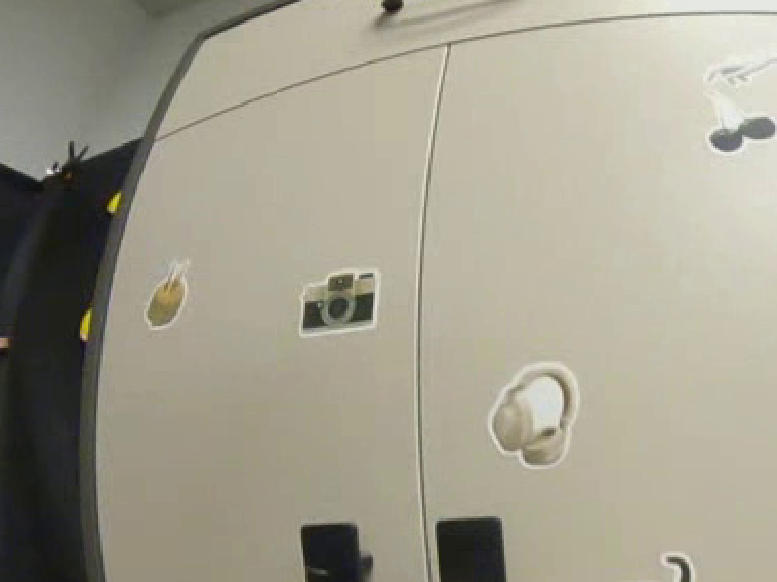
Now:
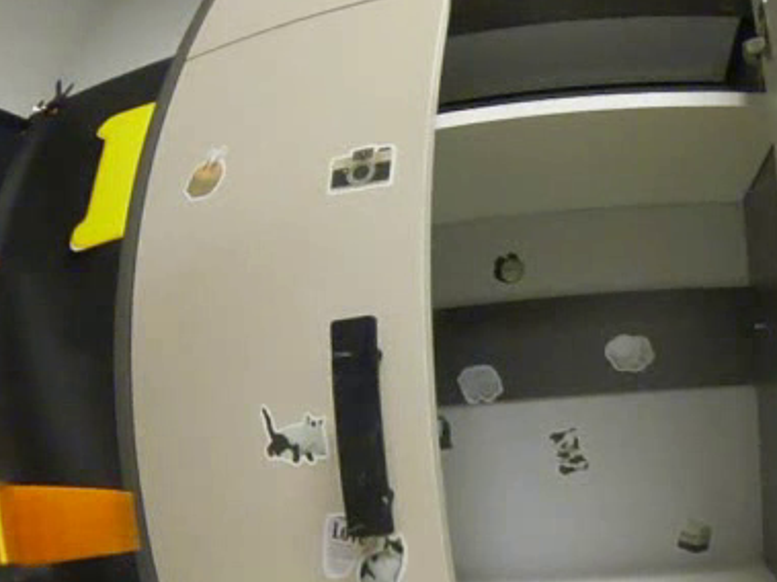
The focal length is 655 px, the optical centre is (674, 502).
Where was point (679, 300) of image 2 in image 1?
hidden
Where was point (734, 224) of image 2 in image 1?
hidden
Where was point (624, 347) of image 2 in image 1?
hidden
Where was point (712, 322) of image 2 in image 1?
hidden
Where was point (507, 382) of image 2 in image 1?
hidden
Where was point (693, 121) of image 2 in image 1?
hidden
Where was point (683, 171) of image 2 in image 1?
hidden
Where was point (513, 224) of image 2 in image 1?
hidden
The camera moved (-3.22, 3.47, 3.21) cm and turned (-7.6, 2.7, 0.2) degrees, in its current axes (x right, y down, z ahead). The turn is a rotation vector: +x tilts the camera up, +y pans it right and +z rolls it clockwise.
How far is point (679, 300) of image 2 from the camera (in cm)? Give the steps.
Same point in image 1: hidden, so can't triangulate
Depth by eye ≈ 66.5 cm
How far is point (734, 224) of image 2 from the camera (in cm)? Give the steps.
Same point in image 1: hidden, so can't triangulate
Depth by eye ≈ 65.5 cm
